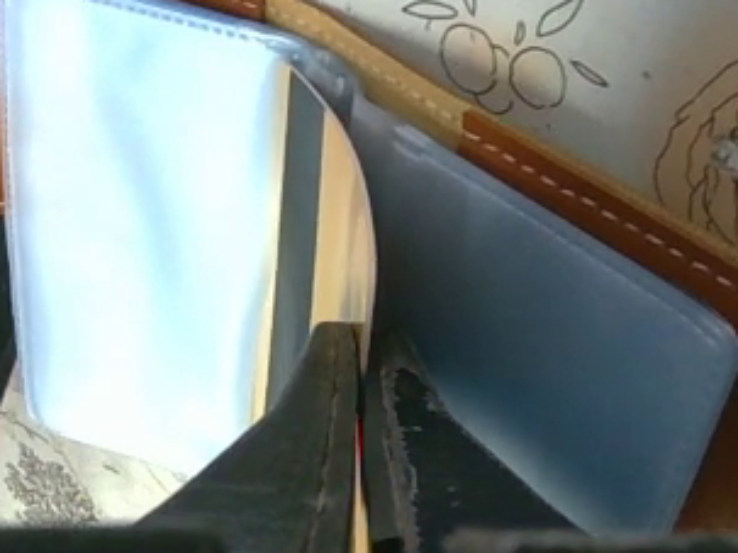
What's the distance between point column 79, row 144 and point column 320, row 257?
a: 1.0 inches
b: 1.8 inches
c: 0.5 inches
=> b
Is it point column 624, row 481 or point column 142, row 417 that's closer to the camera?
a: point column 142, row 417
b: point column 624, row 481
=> b
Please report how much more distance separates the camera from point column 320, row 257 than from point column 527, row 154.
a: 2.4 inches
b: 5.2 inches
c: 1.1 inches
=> c
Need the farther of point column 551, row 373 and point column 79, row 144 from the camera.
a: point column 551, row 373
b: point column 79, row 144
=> b
